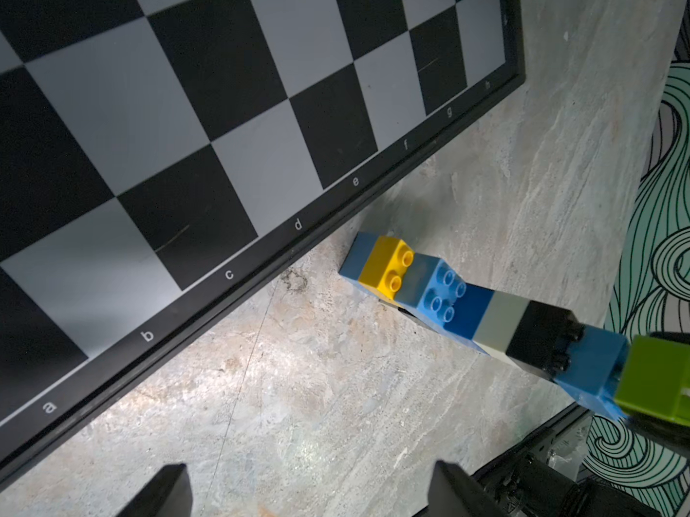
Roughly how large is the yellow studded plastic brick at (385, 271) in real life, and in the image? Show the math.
Physical span ≈ 3.5 cm
Edge pixels: (376, 295), (398, 239)
Apparent span = √((398 - 376)² + (295 - 239)²) = 60 px
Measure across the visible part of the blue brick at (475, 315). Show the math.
Physical span ≈ 3.5 cm
Edge pixels: (463, 343), (488, 289)
Apparent span = √((488 - 463)² + (343 - 289)²) = 60 px
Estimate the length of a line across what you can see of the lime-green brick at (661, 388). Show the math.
Physical span ≈ 3.5 cm
Edge pixels: (656, 417), (671, 342)
Apparent span = √((671 - 656)² + (417 - 342)²) = 76 px
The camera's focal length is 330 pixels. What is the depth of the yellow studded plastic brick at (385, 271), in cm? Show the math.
Distance from the camera = focal length · physical span / apparent span = 330 · 3.5 / 60 = 19.2 cm
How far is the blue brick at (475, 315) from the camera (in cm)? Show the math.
Distance from the camera = focal length · physical span / apparent span = 330 · 3.5 / 60 = 19.2 cm
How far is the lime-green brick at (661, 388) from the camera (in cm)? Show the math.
Distance from the camera = focal length · physical span / apparent span = 330 · 3.5 / 76 = 15.2 cm
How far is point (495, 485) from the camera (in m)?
0.430
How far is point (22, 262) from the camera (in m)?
0.105
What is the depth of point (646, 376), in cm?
16.2
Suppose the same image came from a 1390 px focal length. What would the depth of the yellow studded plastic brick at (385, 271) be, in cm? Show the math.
Distance from the camera = focal length · physical span / apparent span = 1390 · 3.5 / 60 = 81.1 cm
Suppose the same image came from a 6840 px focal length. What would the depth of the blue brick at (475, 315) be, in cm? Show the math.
Distance from the camera = focal length · physical span / apparent span = 6840 · 3.5 / 60 = 399.0 cm
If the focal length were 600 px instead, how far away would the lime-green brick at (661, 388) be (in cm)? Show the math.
Distance from the camera = focal length · physical span / apparent span = 600 · 3.5 / 76 = 27.6 cm
